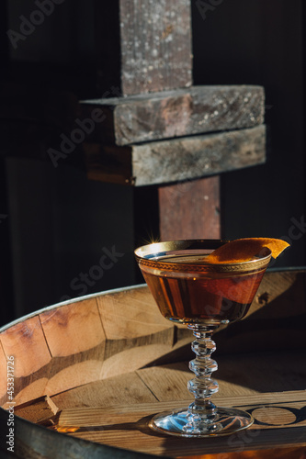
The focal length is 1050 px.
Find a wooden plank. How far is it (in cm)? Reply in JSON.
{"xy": [175, 114], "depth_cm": 113.8}
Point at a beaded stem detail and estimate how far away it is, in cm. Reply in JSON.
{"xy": [202, 380], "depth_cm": 75.0}
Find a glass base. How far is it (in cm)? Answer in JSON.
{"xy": [201, 426], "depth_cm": 73.3}
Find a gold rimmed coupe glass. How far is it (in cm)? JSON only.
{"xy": [203, 317], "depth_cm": 74.4}
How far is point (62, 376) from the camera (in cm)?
83.4
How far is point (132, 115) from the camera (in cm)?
110.0
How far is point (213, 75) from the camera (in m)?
1.502
